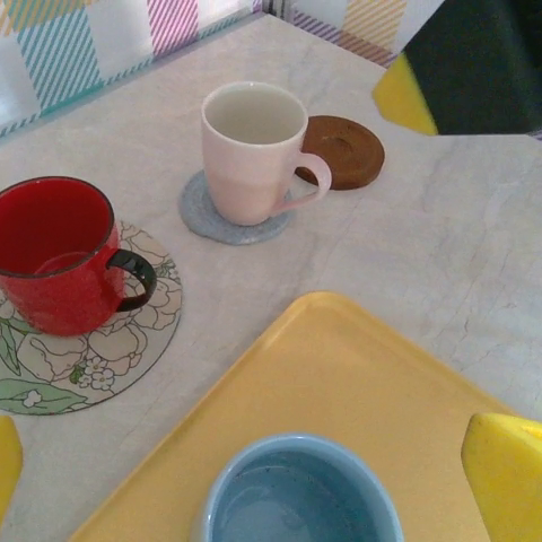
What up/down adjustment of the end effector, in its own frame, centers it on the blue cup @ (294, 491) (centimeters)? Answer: The TCP, moving up or down in the tool frame to center on the blue cup @ (294, 491), needs to go 16.9 cm down.
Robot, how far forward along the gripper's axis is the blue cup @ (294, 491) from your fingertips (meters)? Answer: Projected onto the approach axis, the distance from the fingertips to the blue cup @ (294, 491) comes to 0.117 m.
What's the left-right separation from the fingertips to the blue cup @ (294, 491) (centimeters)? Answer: Compared with the fingertips, the blue cup @ (294, 491) sits off to the side by 3.5 cm right.
